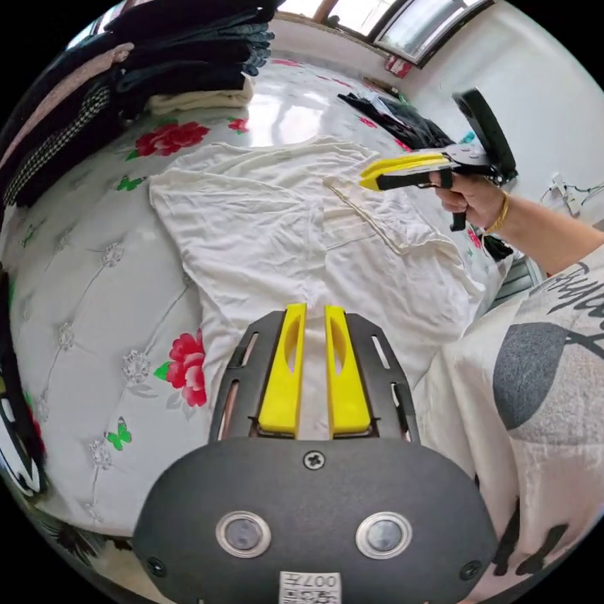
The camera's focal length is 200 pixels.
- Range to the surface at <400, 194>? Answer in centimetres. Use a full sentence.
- The distance from the camera to the surface at <400, 194> is 43.4 cm.
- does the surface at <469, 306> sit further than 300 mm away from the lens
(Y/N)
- Y
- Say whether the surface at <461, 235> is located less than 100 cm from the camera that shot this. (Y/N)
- Y
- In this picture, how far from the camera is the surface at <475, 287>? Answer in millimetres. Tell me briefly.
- The surface at <475, 287> sits 428 mm from the camera.
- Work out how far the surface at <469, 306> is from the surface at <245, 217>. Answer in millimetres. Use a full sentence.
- The actual distance between the surface at <469, 306> and the surface at <245, 217> is close to 578 mm.
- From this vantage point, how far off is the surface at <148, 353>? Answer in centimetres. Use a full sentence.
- The z-distance from the camera to the surface at <148, 353> is 20.9 cm.
